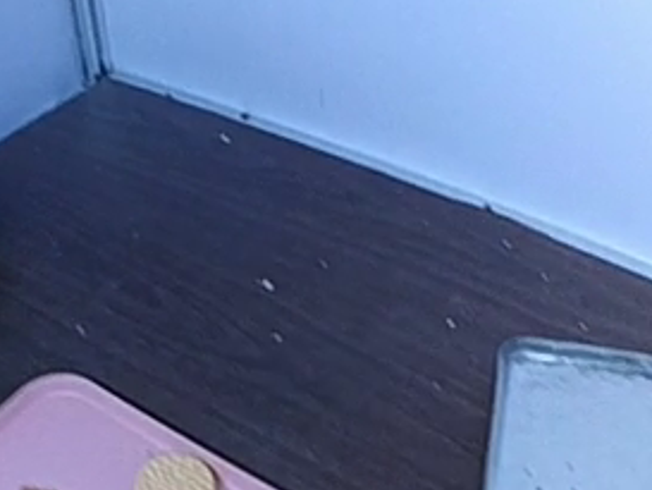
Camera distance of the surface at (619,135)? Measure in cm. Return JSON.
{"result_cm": 59.6}

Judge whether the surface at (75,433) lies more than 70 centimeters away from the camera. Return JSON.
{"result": false}

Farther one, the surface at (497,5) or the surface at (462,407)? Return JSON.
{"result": "surface at (497,5)"}

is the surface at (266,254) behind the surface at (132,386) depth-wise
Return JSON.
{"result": true}

